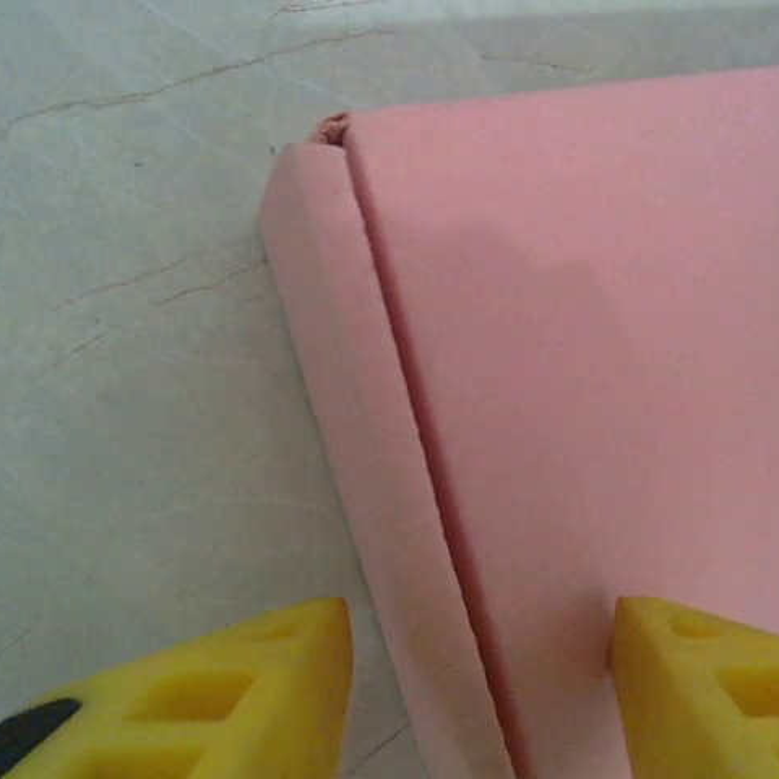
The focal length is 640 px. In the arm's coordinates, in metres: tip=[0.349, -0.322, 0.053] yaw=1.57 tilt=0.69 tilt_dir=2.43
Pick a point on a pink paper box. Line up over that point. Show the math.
Pink paper box: at (641, 336)
Where the gripper would land: (481, 632)
Error right in the picture: about 0.025 m
Error up in the picture: about 0.044 m
Picture right, in the arm's axes = (cos(yaw), sin(yaw)) = (cos(1.57), sin(1.57)) = (0.001, 1.000)
Picture up, in the arm's axes = (-sin(yaw), cos(yaw)) = (-1.000, 0.001)
Move = error right * picture right + error up * picture up = 0.025 * (0.001, 1.000) + 0.044 * (-1.000, 0.001) = (-0.044, 0.025) m
Target = tip + move = (0.349, -0.322) + (-0.044, 0.025) = (0.305, -0.297) m
Length of the move = sqrt((-0.044)^2 + 0.025^2) = 0.051 m
Already lined up (within 0.02 m)? 0.051 >= 0.02, so no
